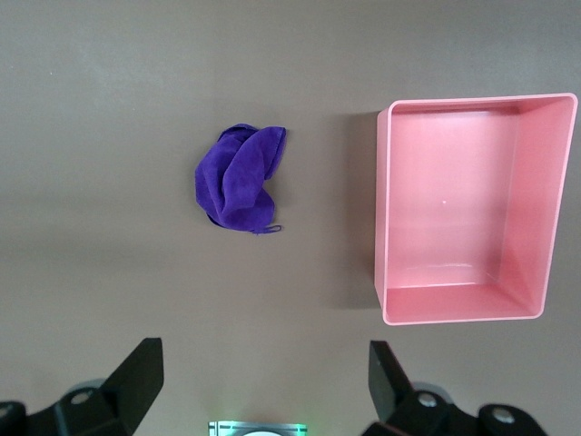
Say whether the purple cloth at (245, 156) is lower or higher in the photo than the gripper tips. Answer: higher
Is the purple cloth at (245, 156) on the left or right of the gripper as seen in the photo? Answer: left
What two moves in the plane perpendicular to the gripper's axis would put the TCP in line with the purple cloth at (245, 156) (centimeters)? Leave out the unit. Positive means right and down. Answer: -5.3, -10.9
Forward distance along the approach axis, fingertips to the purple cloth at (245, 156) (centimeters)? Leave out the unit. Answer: 35.3
